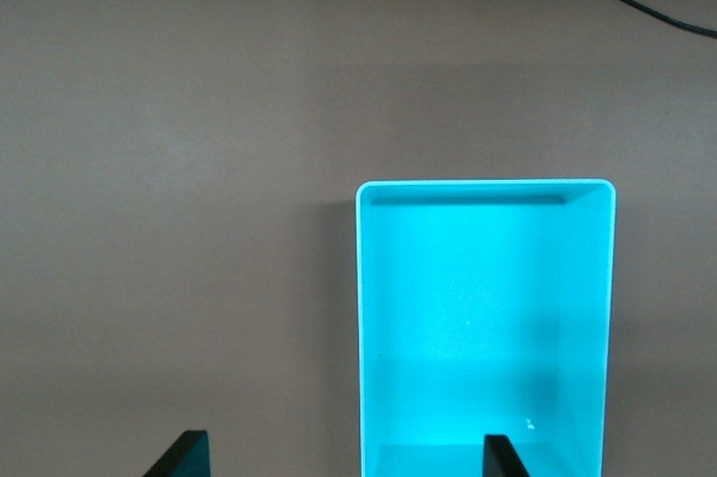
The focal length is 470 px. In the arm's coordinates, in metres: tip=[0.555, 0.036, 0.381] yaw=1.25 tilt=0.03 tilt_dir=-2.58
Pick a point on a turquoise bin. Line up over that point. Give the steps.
Turquoise bin: pixel (484, 277)
Going straight down, the gripper lands at: (376, 293)
Gap right in the picture ≈ 0.124 m
Gap up in the picture ≈ 0.017 m
Picture right, in the arm's axes = (cos(yaw), sin(yaw)) = (cos(1.25), sin(1.25)) = (0.315, 0.949)
Picture up, in the arm's axes = (-sin(yaw), cos(yaw)) = (-0.949, 0.315)
Move = gap right × picture right + gap up × picture up = 0.124 × (0.315, 0.949) + 0.017 × (-0.949, 0.315) = (0.023, 0.123) m
New position = tip + move = (0.555, 0.036) + (0.023, 0.123) = (0.578, 0.159) m
Length of the move = √(0.023² + 0.123²) = 0.125 m
Already lined up (within 0.02 m)? 0.125 ≥ 0.02, so no
